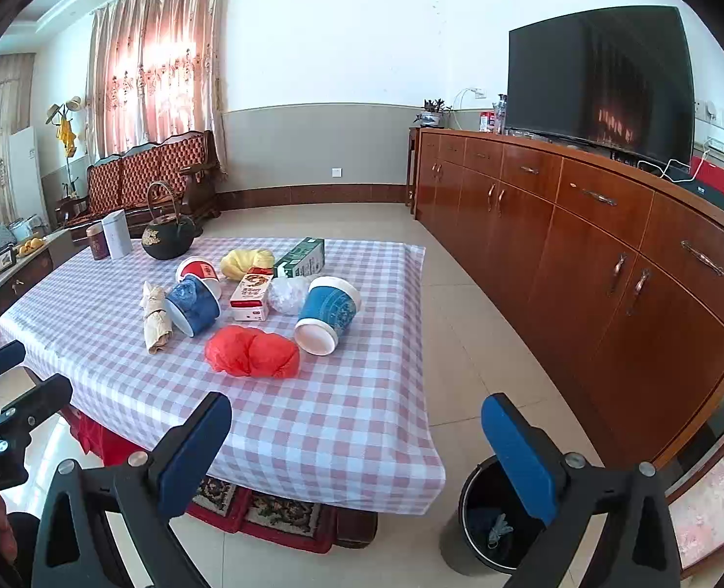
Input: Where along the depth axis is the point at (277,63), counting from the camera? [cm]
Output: Depth: 204.0cm.
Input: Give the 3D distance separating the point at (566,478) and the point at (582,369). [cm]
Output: Around 95.1cm.
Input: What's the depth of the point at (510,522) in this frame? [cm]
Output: 47.2cm from the camera.
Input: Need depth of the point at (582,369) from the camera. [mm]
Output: Roughly 734mm from the viewpoint.
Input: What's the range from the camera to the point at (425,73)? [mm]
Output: 2219mm, roughly.
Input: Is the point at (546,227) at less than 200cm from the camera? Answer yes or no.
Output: Yes
